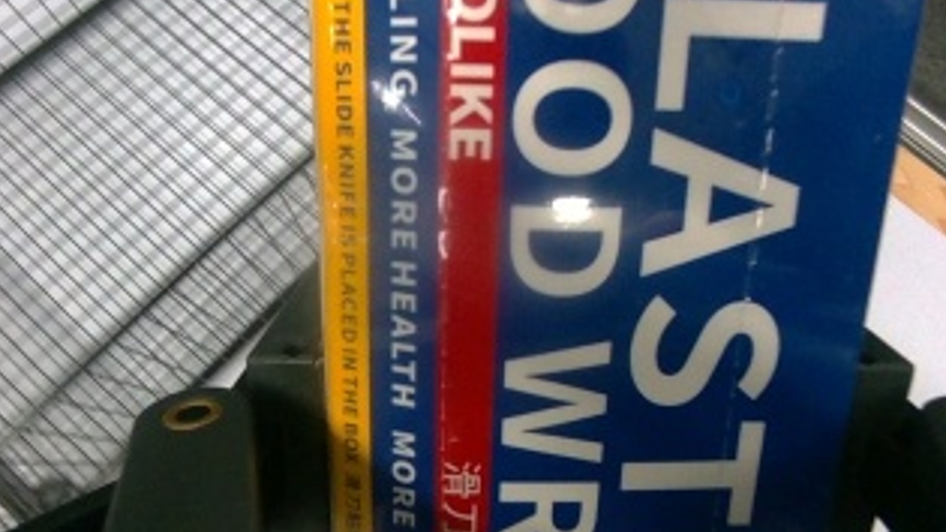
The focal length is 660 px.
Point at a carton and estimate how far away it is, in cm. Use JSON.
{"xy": [626, 266], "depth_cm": 5.3}
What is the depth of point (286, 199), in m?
0.346
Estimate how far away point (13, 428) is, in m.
0.303
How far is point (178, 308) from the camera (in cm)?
32.6
